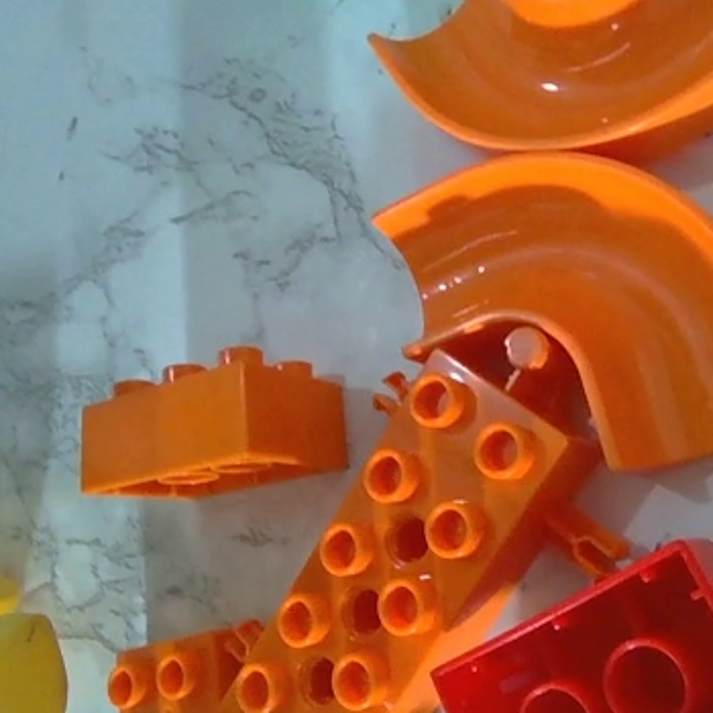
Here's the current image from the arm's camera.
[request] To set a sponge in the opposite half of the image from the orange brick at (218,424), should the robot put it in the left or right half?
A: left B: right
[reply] B
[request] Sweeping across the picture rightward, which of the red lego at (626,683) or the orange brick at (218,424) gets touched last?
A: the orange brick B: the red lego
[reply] B
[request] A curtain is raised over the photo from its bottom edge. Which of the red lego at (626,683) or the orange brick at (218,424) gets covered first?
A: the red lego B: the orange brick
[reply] A
